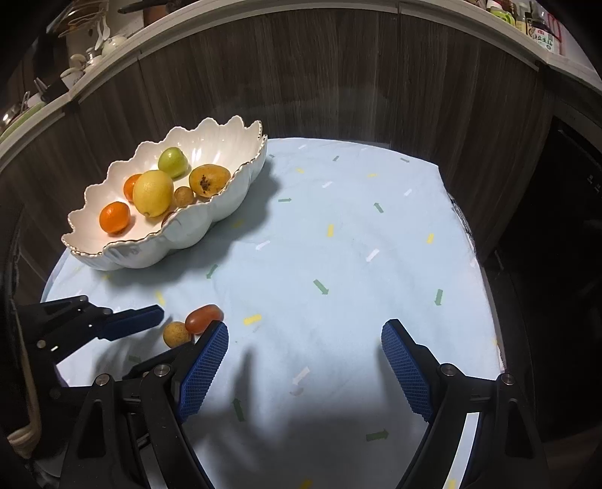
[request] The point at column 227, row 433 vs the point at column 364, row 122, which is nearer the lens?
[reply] the point at column 227, row 433
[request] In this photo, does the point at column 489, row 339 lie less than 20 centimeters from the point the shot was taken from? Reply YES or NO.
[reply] YES
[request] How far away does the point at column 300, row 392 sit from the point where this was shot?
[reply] 12.8 centimeters
